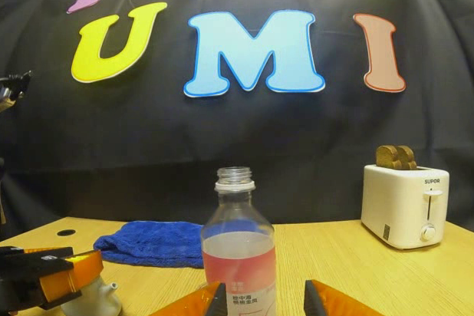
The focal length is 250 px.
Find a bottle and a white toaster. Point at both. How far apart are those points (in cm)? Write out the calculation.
Bottle: pixel (236, 232), depth ≈ 15.0 cm
White toaster: pixel (406, 194), depth ≈ 34.8 cm
Offset across the image ≈ 24.6 cm
Depth offset = 34.8 - 15.0 = 19.8 cm
Distance = √(offset across the image² + depth offset²) = √(24.6² + 19.8²) = 31.6 cm
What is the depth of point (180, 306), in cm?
10.6
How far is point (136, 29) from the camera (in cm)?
49.7
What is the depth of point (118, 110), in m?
0.543
